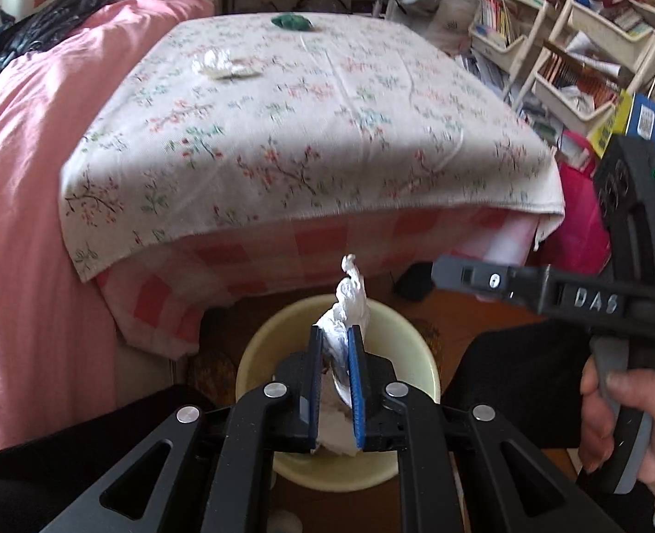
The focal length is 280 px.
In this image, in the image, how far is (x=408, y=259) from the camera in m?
0.415

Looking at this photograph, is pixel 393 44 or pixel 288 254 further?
pixel 393 44

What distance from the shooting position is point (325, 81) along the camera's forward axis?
0.790 ft

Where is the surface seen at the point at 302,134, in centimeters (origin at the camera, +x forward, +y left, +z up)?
(18.5, 1.8, 9.3)

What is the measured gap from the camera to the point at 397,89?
250 millimetres

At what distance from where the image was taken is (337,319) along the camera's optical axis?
126 mm

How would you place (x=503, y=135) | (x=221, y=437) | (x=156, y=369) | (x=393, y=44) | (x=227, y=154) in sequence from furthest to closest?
(x=393, y=44) → (x=156, y=369) → (x=503, y=135) → (x=227, y=154) → (x=221, y=437)

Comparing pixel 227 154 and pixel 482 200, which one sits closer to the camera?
pixel 227 154

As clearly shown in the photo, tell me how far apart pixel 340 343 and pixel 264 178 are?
0.446ft

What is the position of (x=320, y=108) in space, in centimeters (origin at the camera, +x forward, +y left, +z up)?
(20.6, 0.6, 12.8)

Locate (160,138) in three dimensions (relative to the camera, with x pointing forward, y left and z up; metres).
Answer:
(0.167, 0.123, 0.093)

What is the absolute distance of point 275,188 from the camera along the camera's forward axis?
8.17 inches

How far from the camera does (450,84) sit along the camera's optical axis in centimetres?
28.8

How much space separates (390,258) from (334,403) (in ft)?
0.911

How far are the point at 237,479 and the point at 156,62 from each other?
1.401 ft

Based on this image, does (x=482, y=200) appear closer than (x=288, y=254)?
Yes

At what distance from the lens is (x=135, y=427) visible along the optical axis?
0.172 m

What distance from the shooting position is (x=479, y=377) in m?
0.310

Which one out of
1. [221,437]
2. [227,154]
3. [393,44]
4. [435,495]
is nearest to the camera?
[435,495]

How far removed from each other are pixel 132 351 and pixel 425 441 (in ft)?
1.083

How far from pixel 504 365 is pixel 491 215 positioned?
0.200 m

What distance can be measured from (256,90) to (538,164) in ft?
1.024

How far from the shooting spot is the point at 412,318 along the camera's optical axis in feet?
1.915
